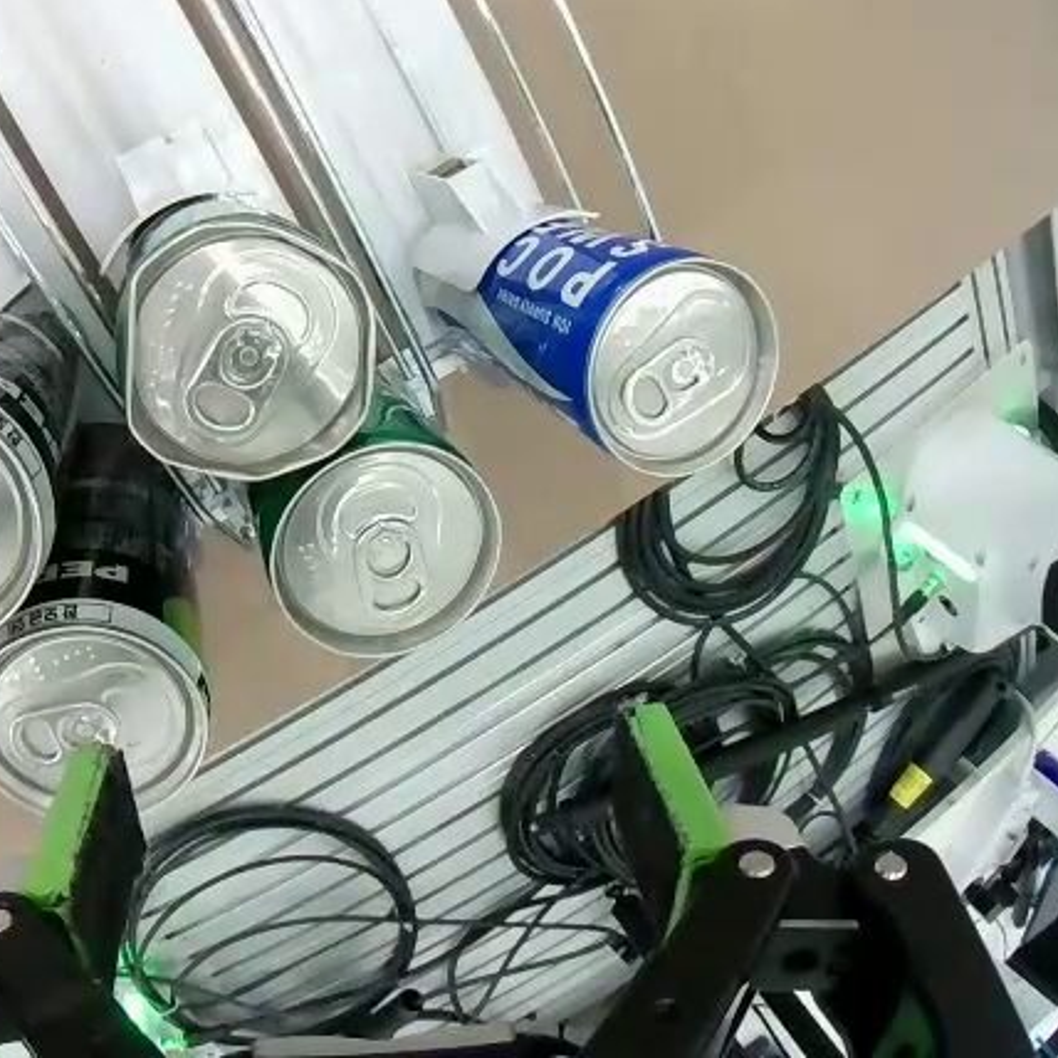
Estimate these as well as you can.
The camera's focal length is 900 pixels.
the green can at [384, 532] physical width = 4.9 centimeters
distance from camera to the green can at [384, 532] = 18.8 centimeters
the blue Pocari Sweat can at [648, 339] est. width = 4.6 centimeters
